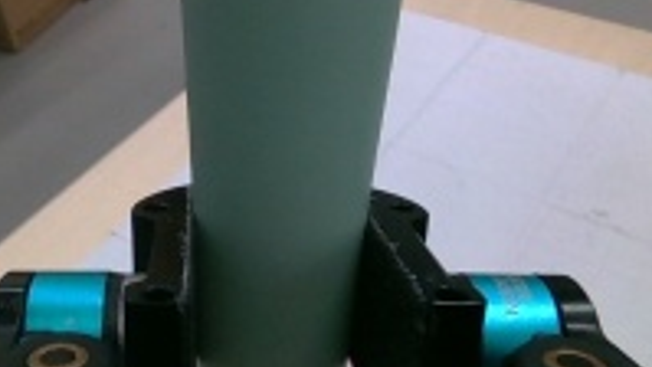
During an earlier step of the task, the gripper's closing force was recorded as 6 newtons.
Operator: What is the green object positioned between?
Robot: The two black gripper jaws
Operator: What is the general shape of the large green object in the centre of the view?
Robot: Cylindrical, or tube-like
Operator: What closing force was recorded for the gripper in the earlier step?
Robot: The recorded closing force was 6 newtons.
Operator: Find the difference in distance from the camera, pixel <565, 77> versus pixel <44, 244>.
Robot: 16.7 cm
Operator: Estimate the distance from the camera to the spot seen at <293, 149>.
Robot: 8.4 cm
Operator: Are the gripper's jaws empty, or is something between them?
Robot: Something is between them
